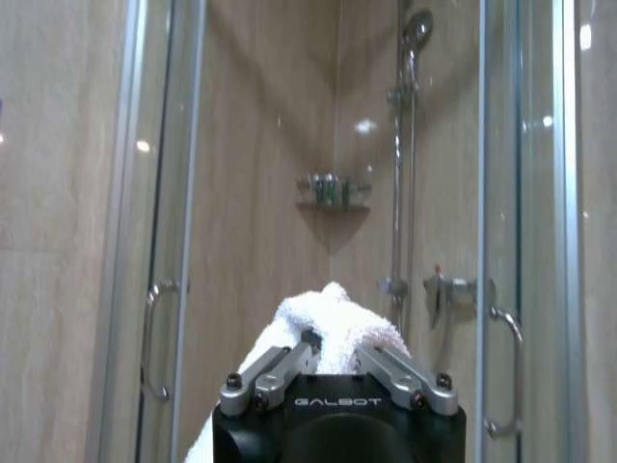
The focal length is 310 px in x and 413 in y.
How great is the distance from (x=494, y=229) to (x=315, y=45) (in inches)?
41.78

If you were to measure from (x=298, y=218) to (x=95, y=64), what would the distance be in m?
0.726

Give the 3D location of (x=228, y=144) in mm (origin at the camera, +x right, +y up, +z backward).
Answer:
(-283, 238, -1062)

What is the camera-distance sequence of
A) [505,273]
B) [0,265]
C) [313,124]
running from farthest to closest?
[313,124], [0,265], [505,273]

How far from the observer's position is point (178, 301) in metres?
0.527

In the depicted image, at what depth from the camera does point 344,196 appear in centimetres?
126.4

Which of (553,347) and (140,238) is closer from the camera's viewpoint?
(553,347)

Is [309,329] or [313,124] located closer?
[309,329]

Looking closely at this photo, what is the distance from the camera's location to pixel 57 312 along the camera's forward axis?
2.448 feet

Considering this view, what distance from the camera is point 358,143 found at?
50.25 inches

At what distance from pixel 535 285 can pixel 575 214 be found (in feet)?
0.460

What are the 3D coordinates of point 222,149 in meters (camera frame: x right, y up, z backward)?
(-0.299, 0.220, -1.047)

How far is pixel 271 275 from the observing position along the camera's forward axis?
1155mm

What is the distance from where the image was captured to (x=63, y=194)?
766 mm

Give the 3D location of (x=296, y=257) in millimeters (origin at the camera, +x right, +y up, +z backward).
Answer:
(-59, -56, -1231)

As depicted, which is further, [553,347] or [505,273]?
[553,347]

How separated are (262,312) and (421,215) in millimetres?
604

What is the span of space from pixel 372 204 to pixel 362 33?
0.547 meters

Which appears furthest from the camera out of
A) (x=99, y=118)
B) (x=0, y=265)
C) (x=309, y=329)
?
(x=99, y=118)

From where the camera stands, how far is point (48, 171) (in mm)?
751

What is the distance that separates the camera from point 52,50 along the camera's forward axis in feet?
2.503

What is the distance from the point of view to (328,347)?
0.178 m

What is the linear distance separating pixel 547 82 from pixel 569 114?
78mm
